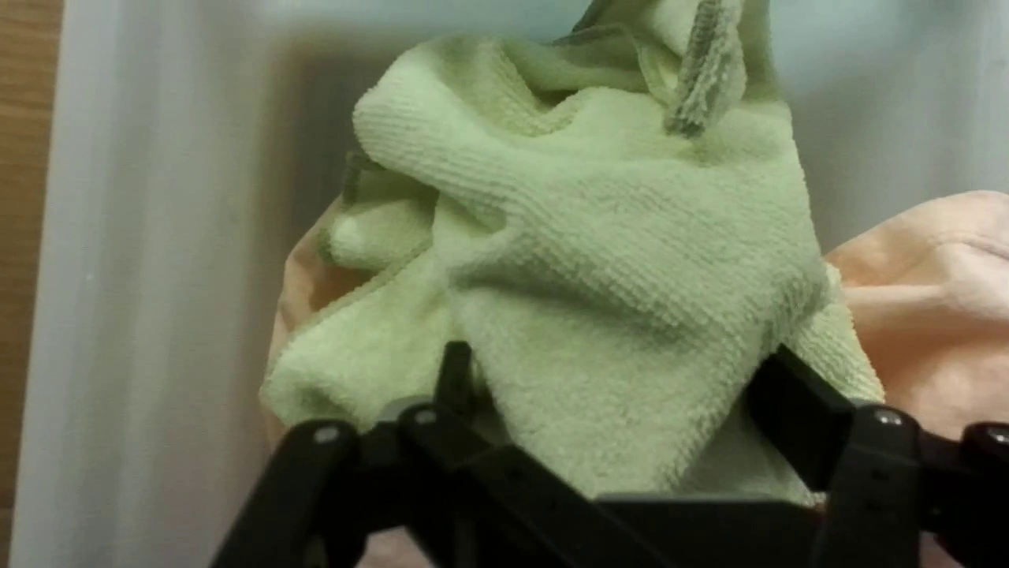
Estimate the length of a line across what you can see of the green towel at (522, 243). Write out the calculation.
Real size ≈ 15.4 cm
Opposite edges: (323, 239), (819, 250)
Apparent size = √((819 - 323)² + (250 - 239)²) = 496 px
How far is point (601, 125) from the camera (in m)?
0.174
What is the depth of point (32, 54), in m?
0.245
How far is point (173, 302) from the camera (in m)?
0.192
